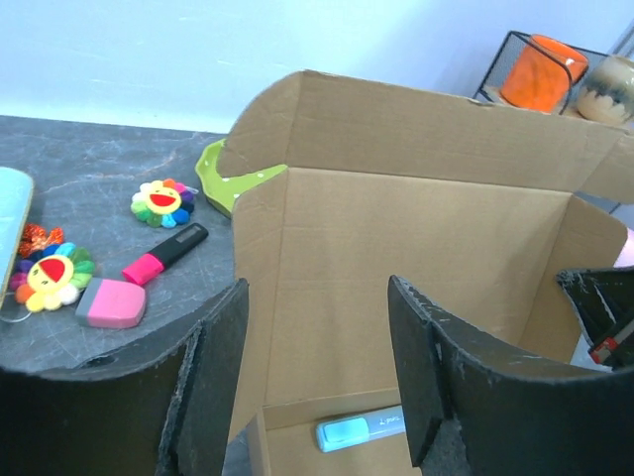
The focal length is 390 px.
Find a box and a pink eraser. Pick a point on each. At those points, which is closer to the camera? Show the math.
Box: at (439, 190), depth: about 27.7 cm
Pink eraser: at (111, 304), depth: about 35.5 cm
Comparison: 27.7 < 35.5
Answer: box
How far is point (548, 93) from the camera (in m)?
0.55
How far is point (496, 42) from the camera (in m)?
0.66
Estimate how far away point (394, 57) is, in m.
0.63
